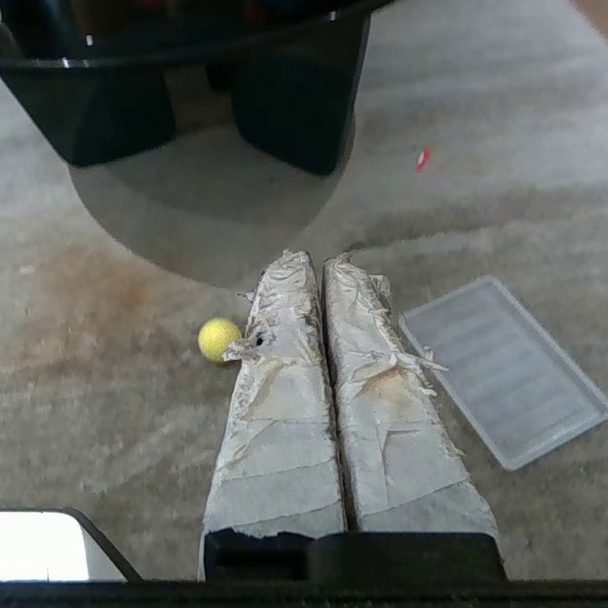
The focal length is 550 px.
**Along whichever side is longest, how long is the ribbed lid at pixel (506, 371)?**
27.3 cm

